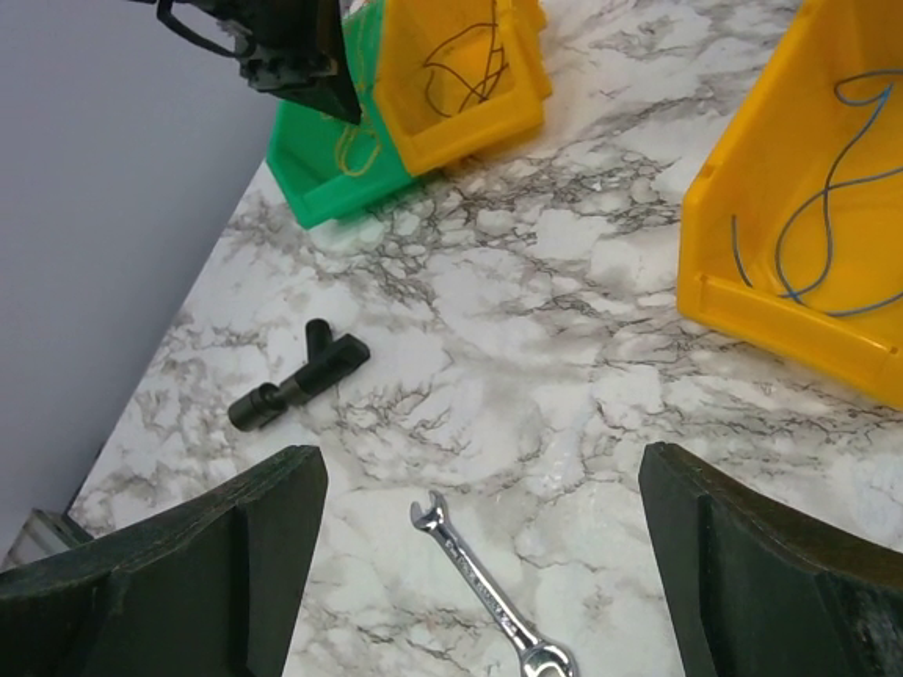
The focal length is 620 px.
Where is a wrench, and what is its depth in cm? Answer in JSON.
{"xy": [541, 654], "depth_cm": 31.7}
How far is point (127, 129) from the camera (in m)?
0.650
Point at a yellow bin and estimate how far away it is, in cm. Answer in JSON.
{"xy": [461, 77], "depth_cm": 55.1}
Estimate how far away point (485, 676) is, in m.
0.331
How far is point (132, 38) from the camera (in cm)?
64.0
